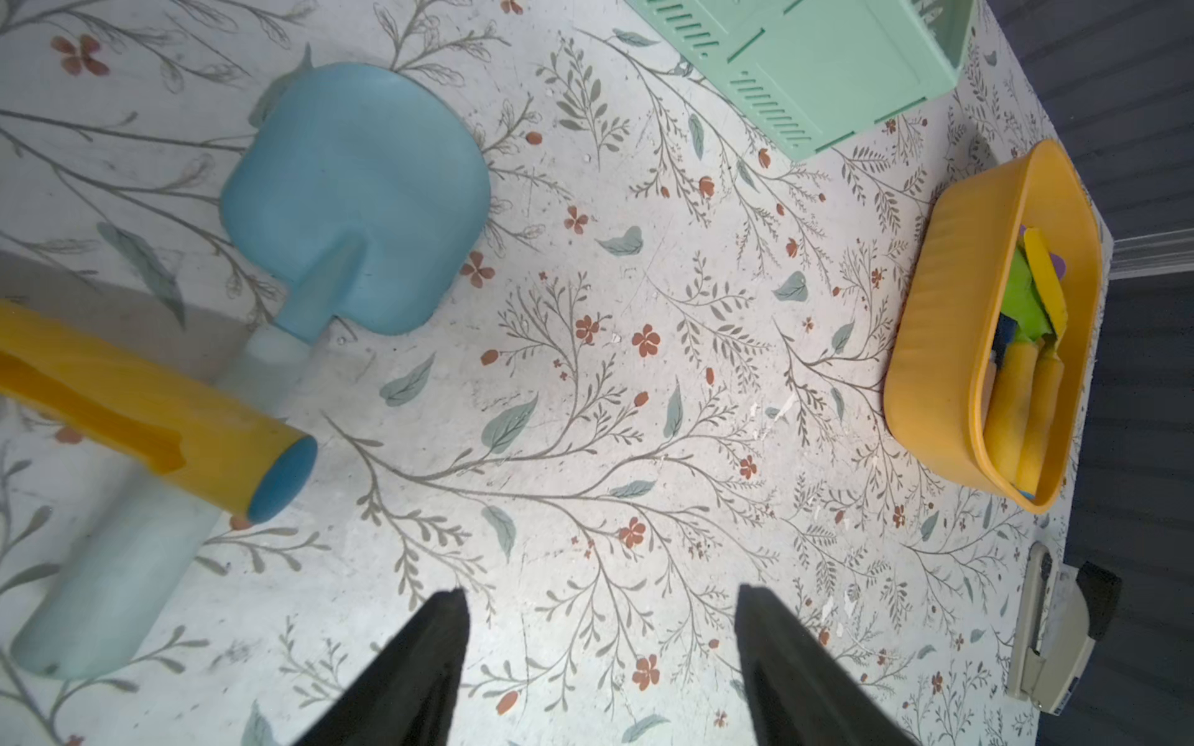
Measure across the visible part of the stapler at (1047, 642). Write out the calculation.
Physical size ≈ 13.2 cm
Opposite edges: (1025, 699), (1077, 569)
Size in pixels = sqrt((1077 - 1025)^2 + (699 - 569)^2) = 140 px
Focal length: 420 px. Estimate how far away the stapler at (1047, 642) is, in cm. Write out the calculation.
Distance = focal length * physical size / size in pixels = 420 * 13.2 / 140 = 39.6 cm
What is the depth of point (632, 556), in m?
0.217
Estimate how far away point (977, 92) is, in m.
0.379
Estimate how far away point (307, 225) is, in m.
0.145
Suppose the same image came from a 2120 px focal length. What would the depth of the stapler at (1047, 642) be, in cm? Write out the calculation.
Distance = focal length * physical size / size in pixels = 2120 * 13.2 / 140 = 199.9 cm
